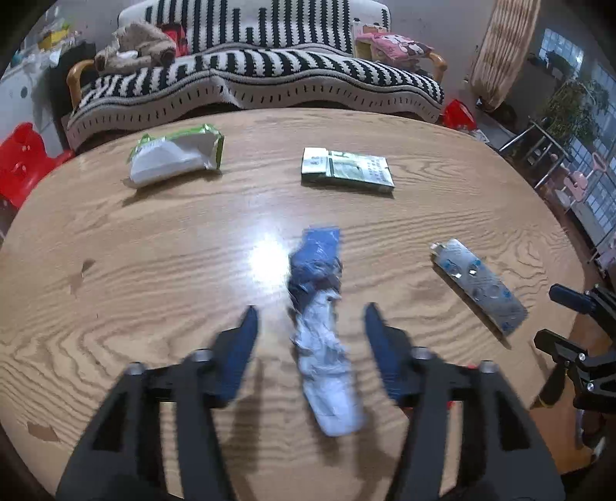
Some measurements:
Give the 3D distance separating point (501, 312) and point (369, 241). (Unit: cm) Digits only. 14.5
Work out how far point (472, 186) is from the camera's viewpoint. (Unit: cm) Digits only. 31.3
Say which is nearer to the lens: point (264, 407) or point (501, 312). point (264, 407)
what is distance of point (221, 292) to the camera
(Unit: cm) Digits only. 16.0
